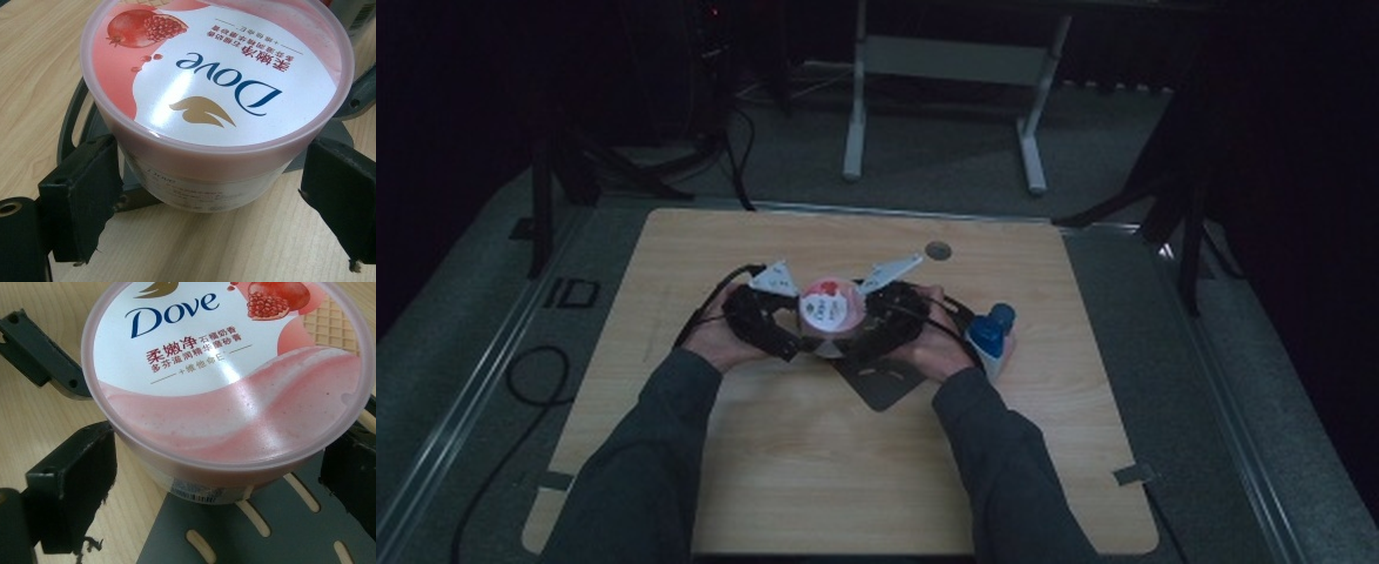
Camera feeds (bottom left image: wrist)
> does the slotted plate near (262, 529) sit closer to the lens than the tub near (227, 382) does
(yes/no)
no
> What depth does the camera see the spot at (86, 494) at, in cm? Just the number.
7.0
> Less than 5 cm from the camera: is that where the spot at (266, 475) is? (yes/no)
no
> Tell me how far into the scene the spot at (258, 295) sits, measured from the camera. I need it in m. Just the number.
0.081
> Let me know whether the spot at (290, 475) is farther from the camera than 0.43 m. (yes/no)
no
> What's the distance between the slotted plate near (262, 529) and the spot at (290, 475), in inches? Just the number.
1.8
